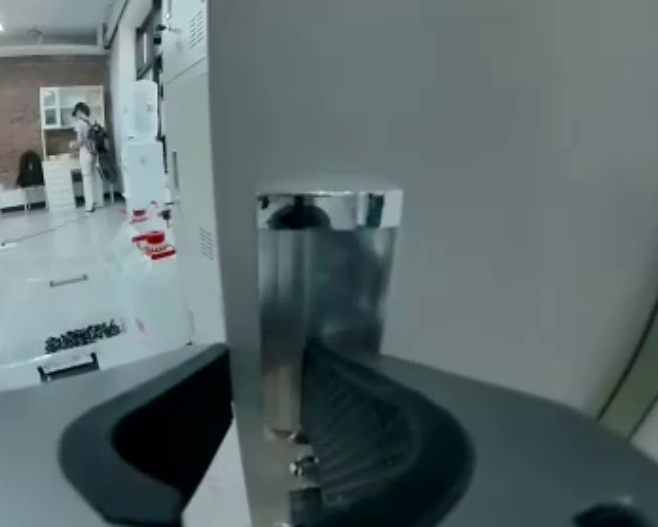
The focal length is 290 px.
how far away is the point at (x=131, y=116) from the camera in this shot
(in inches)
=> 61.2 inches.
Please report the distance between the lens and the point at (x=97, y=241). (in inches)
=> 76.5 inches.
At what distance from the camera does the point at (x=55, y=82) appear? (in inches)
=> 92.9 inches.
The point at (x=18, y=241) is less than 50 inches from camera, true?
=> No.
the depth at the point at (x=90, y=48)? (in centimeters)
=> 245.5 centimeters.
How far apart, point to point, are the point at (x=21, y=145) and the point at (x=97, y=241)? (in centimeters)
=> 269.4 centimeters.
